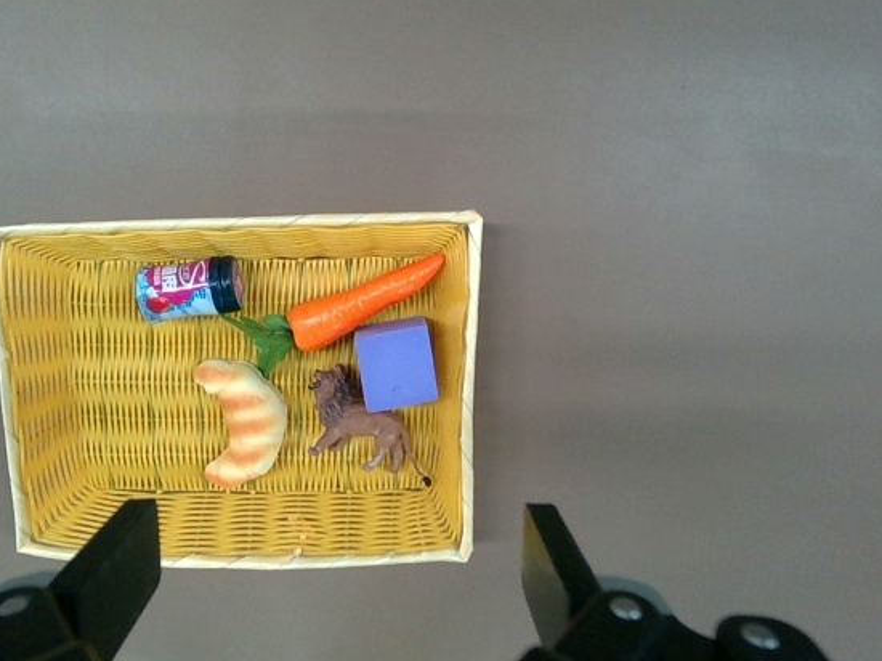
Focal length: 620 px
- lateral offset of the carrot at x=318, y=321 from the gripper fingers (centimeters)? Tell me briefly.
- Looks like 4.3 cm left.
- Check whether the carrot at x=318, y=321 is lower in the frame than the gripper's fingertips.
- No.
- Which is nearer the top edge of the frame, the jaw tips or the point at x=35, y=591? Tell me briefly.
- The jaw tips are nearer the top of the frame than the point at x=35, y=591.
